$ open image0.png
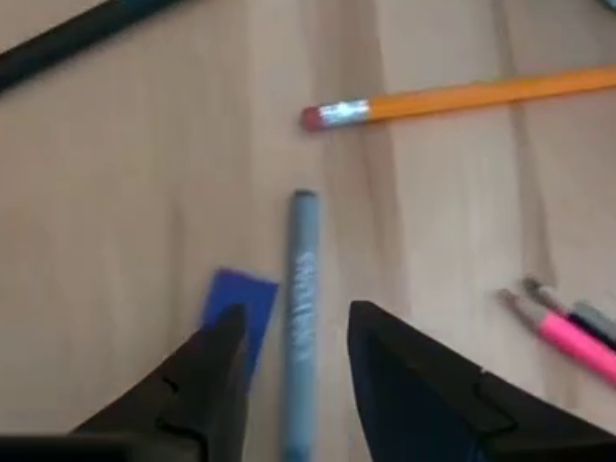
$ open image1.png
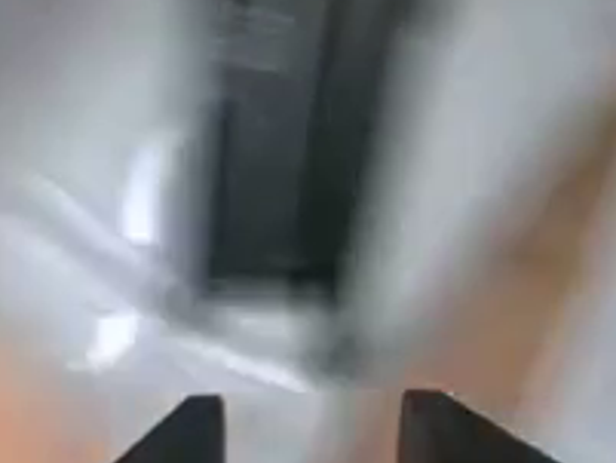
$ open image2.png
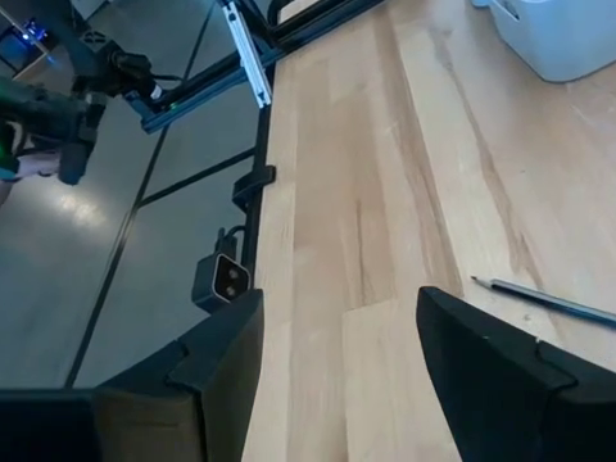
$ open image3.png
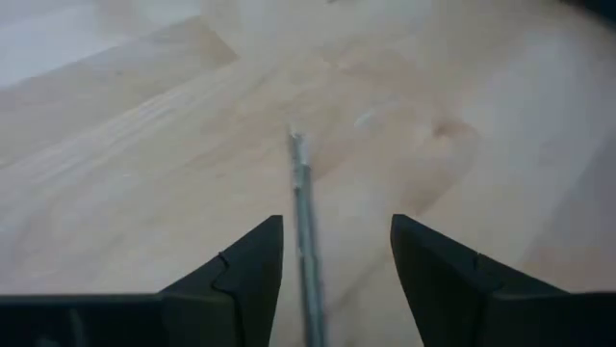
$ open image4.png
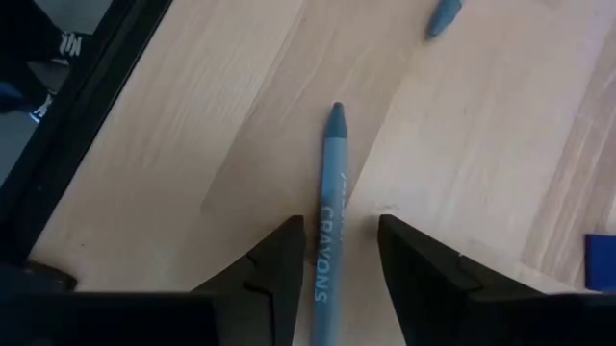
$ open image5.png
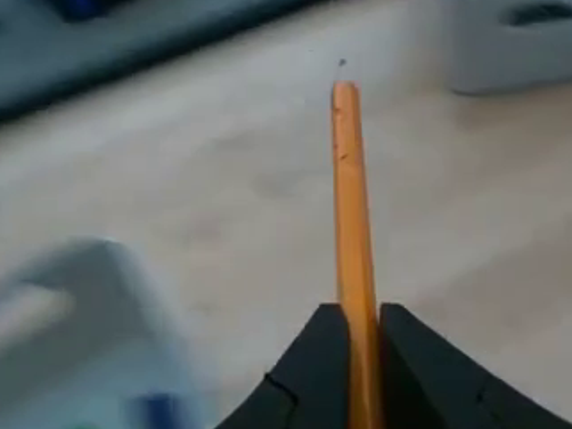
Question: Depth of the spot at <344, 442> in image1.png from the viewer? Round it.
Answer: 27 centimetres.

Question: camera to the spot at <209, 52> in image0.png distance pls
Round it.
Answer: 18 centimetres.

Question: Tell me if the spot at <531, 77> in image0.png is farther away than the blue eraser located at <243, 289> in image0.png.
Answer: Yes.

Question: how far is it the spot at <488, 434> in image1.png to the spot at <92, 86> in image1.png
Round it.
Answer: 21 centimetres.

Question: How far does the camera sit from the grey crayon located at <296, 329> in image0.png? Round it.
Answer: 16 centimetres.

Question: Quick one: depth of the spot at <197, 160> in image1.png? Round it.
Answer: 28 centimetres.

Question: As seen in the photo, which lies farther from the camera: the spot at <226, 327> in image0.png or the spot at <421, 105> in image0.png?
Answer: The spot at <421, 105> in image0.png.

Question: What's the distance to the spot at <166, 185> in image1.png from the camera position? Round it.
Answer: 28 centimetres.

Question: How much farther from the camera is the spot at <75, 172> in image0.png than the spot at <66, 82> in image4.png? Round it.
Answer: 6 centimetres.

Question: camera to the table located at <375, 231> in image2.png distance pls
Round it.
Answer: 36 centimetres.

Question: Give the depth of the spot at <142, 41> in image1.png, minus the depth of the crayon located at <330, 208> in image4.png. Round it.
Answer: 18 centimetres.

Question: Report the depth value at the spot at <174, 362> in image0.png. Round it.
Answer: 8 centimetres.

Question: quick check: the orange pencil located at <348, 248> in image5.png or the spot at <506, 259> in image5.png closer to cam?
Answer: The orange pencil located at <348, 248> in image5.png.

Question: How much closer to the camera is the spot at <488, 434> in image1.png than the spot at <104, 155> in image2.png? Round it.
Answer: 323 centimetres.

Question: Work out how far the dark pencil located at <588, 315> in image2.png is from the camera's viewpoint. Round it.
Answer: 24 centimetres.

